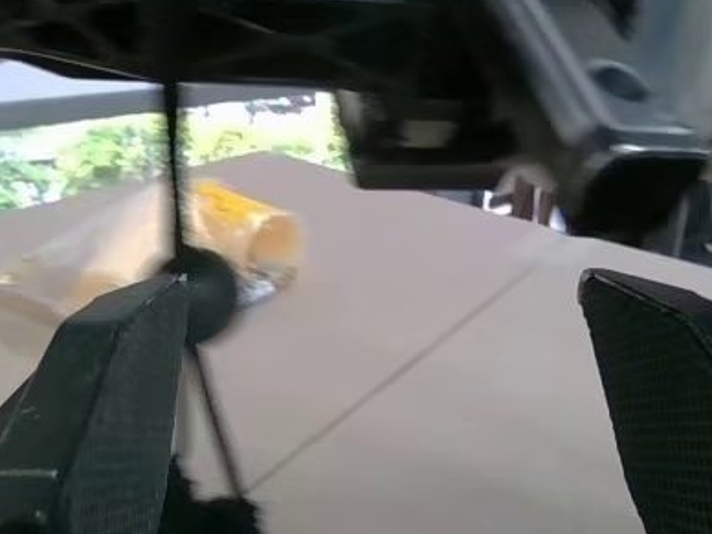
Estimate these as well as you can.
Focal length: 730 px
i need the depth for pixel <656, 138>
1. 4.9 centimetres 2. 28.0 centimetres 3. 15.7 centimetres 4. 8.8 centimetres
4
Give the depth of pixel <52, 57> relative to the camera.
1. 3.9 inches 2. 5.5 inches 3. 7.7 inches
1
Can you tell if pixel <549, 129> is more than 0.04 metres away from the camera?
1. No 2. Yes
2
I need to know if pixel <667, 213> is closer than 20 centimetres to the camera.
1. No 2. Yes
2
